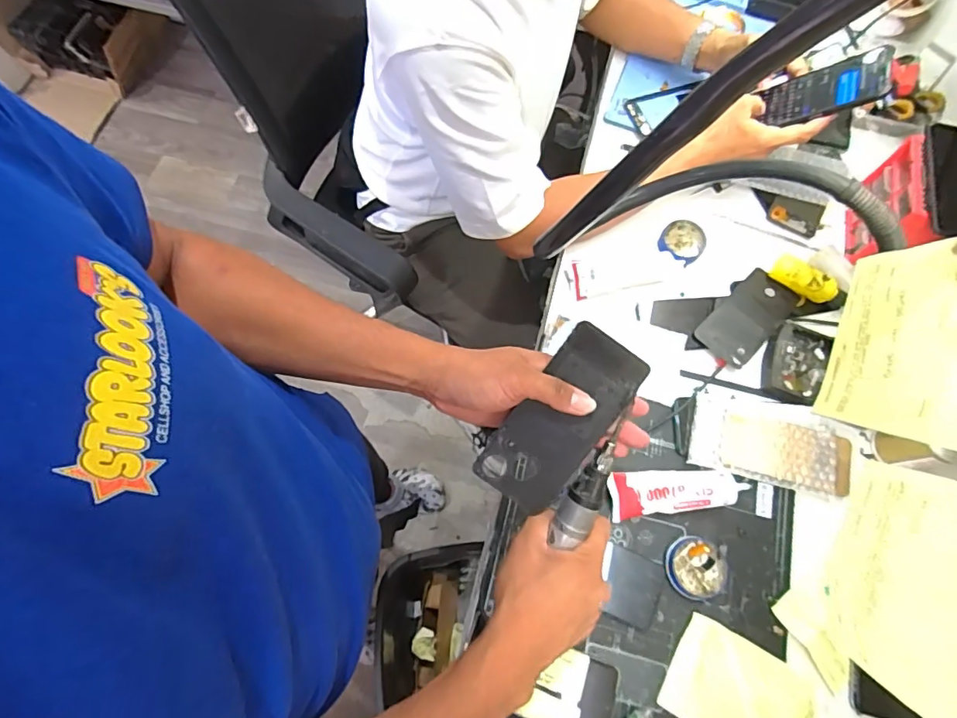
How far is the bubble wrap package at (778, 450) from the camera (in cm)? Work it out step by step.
Opposite edges: (686, 427), (851, 460)
Real size parallel to the image plane ≈ 20.5 cm
Apparent size = sqrt((851 - 686)^2 + (460 - 427)^2) = 168 px
Focal length ≈ 500 px
Distance = focal length * real size / apparent size = 500 * 20.5 / 168 = 61.0 cm
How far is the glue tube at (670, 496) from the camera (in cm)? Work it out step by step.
Opposite edges: (612, 504), (749, 485)
Real size parallel to the image plane ≈ 16.2 cm
Apparent size = sqrt((749 - 612)^2 + (504 - 485)^2) = 138 px
Distance = focal length * real size / apparent size = 500 * 16.2 / 138 = 58.7 cm
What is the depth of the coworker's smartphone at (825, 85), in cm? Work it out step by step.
Opposite edges: (758, 119), (891, 70)
Real size parallel to the image plane ≈ 17.7 cm
Apparent size = sqrt((891 - 758)^2 + (119 - 70)^2) = 142 px
Distance = focal length * real size / apparent size = 500 * 17.7 / 142 = 62.3 cm
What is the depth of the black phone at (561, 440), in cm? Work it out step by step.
Opposite edges: (620, 344), (502, 495)
Real size parallel to the image plane ≈ 16.0 cm
Apparent size = sqrt((620 - 502)^2 + (495 - 344)^2) = 192 px
Distance = focal length * real size / apparent size = 500 * 16.0 / 192 = 41.7 cm
